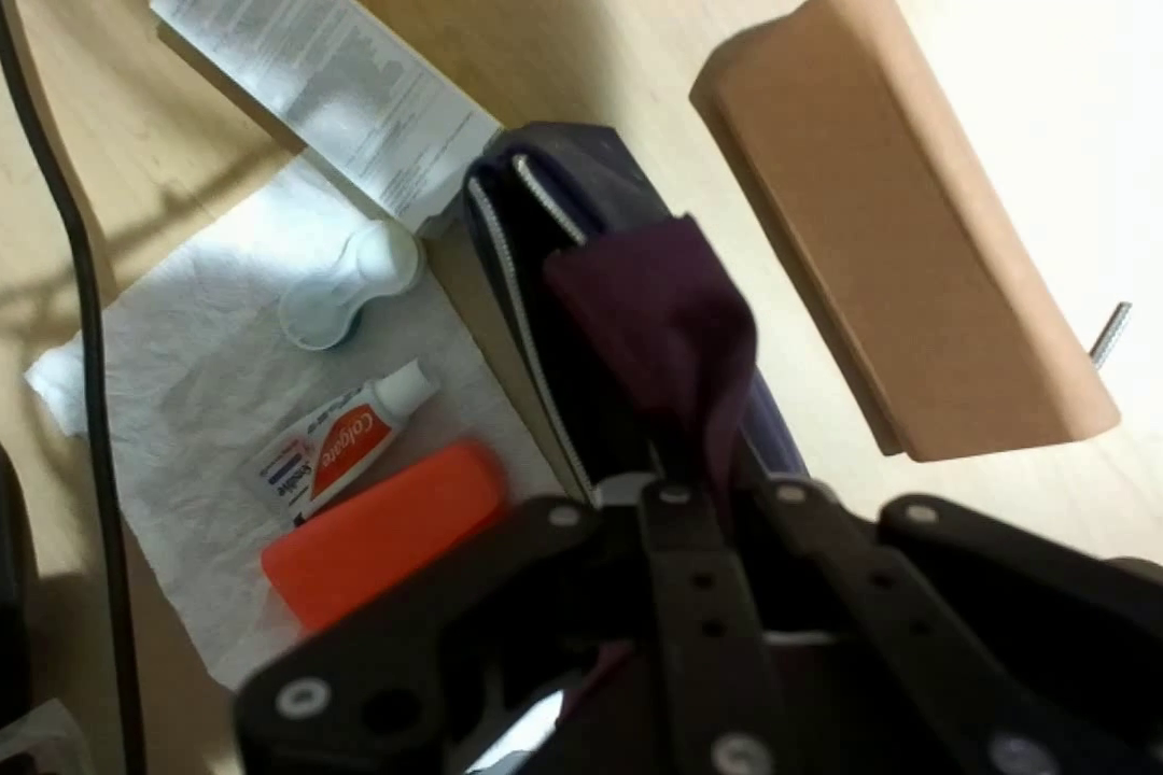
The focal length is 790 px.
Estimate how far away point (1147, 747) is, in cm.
9.6
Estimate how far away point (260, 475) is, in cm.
34.3
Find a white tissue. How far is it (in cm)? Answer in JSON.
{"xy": [193, 431], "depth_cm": 34.5}
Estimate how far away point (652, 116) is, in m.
0.30
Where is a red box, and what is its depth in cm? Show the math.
Position in the image: (386, 533)
Edge pixels: (281, 597), (497, 459)
Span in pixels = √((497 - 281)² + (597 - 459)²) = 256 px
Actual span ≈ 10.7 cm
Depth = focal length · actual span / span in pixels = 790 · 10.7 / 256 = 33.0 cm
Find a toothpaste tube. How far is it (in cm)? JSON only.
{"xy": [342, 441], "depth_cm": 32.2}
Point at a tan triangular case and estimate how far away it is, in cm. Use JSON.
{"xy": [919, 258], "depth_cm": 25.5}
